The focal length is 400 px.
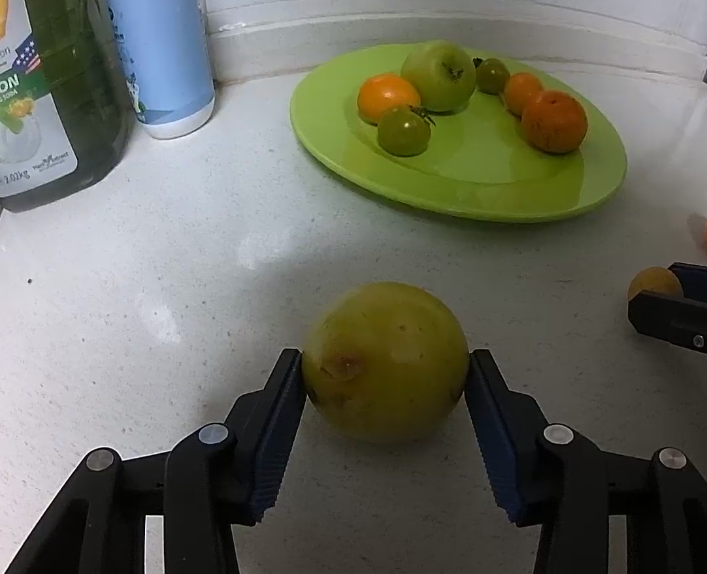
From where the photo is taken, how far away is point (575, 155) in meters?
0.216

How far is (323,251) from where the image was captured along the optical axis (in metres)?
0.183

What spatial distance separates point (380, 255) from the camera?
0.181 metres

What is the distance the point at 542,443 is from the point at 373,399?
41 mm

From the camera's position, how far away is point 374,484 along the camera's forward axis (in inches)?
4.80

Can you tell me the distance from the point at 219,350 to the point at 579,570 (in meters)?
0.141

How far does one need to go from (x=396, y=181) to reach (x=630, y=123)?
10.22 inches

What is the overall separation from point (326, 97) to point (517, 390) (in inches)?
8.16

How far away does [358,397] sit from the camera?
95 mm

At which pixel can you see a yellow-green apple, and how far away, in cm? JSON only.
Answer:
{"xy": [385, 360], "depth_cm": 9.4}

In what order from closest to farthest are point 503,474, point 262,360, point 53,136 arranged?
point 503,474
point 262,360
point 53,136

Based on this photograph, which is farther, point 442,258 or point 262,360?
point 442,258

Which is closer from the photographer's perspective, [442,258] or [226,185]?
[442,258]

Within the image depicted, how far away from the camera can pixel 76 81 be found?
170 mm

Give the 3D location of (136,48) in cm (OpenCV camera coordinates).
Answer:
(-13.5, -13.9, 18.5)

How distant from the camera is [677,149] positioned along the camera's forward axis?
0.254 meters

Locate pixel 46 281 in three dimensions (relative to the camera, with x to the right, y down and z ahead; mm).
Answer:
(-169, 1, 173)

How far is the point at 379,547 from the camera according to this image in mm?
109
